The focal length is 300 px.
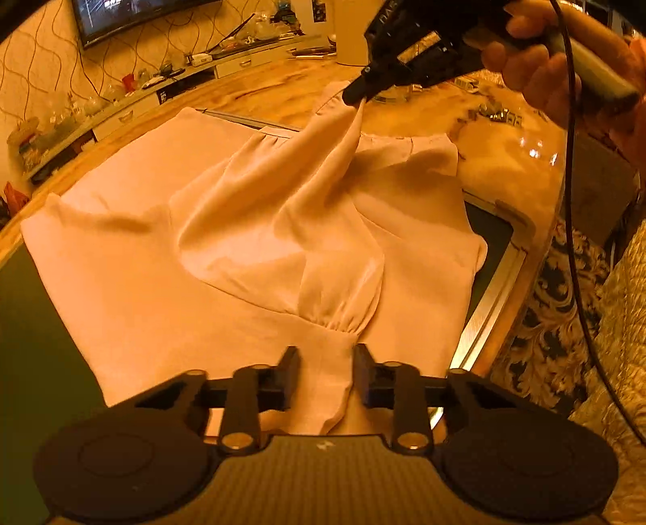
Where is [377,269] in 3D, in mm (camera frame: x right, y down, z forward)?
(34, -7, 197)

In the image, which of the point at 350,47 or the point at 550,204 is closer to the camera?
the point at 550,204

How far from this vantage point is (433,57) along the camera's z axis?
0.170m

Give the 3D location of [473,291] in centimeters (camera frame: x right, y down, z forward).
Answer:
(10.5, 0.8, 19.5)

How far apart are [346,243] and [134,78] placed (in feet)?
7.099

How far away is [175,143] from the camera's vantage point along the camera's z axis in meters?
0.398

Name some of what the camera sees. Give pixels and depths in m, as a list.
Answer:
- pale blouse (250, 226): 0.237 m

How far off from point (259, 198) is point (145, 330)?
14.1 centimetres

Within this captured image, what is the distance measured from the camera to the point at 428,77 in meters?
0.193

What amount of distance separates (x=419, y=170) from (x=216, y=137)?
291 millimetres

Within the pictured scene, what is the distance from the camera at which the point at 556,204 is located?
0.867 ft

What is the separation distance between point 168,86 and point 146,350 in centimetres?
199.8

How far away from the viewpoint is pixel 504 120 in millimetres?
393

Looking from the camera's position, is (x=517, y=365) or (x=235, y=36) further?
(x=235, y=36)

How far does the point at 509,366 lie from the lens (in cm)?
62.5

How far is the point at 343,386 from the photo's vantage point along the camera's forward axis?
0.500 feet

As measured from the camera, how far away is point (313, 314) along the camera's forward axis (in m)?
0.180

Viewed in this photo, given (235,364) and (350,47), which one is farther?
(350,47)
